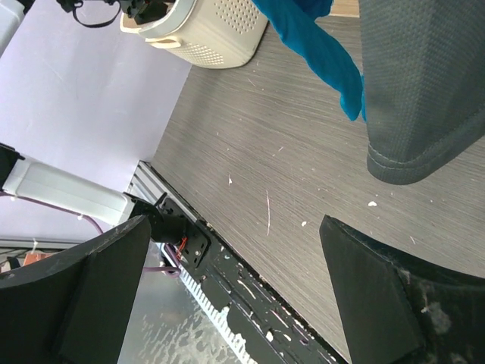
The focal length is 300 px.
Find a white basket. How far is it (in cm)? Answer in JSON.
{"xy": [211, 33], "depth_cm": 53.6}
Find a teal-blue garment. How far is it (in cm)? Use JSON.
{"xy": [292, 18], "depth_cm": 16.0}
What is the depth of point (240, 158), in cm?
58.5
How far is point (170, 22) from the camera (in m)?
0.491
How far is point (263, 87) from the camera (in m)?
0.578
